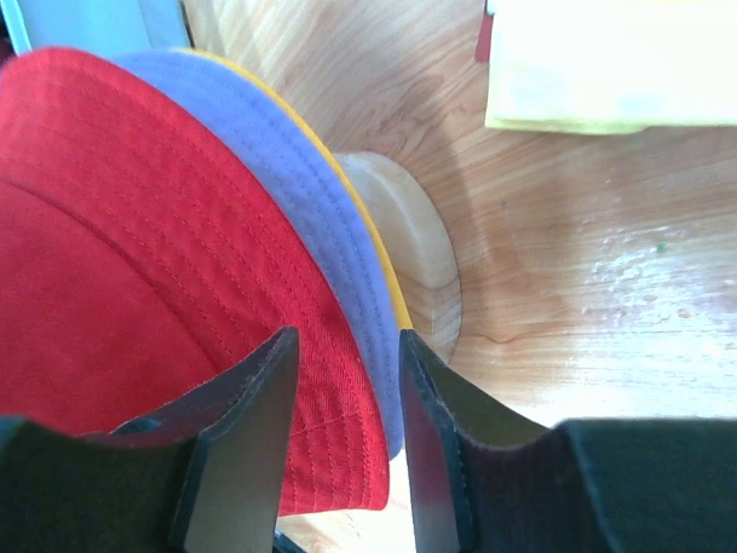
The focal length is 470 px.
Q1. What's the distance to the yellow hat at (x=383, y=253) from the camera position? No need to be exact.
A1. about 7 in

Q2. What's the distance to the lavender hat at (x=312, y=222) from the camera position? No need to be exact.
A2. about 7 in

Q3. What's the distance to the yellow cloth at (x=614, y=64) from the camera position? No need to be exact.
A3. about 6 in

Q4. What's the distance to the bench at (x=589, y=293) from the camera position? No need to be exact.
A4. about 7 in

